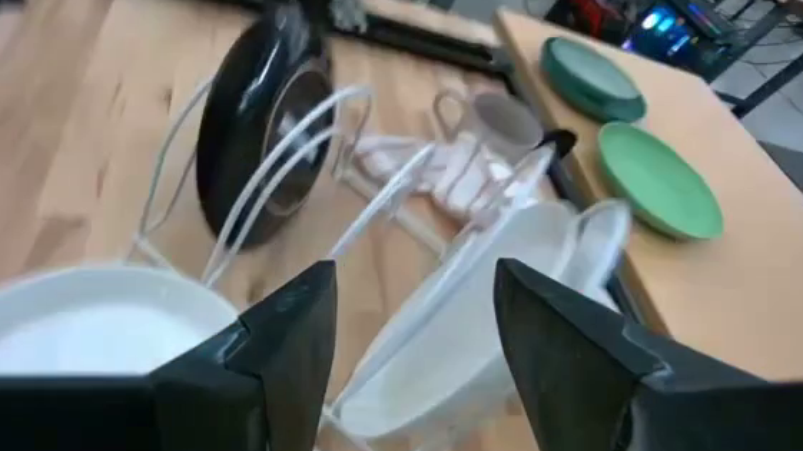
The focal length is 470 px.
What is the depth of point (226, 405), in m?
0.049
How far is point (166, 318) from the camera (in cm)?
36.4
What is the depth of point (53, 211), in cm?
39.3
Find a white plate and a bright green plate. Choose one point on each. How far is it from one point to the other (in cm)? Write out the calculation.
White plate: at (93, 319), depth ≈ 34.5 cm
Bright green plate: at (653, 176), depth ≈ 79.8 cm
Difference in the image plane ≈ 70.3 cm
Depth difference = 79.8 - 34.5 = 45.3 cm
Total distance = √(difference in the image plane² + depth difference²) = √(70.3² + 45.3²) = 83.6 cm
